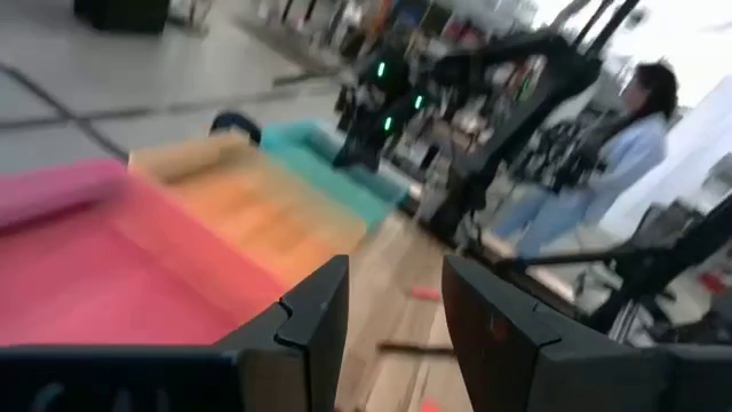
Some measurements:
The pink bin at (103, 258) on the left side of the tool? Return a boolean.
true

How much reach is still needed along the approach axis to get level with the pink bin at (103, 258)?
Still 23 cm.

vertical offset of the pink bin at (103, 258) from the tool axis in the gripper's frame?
You'd move 11 cm down.

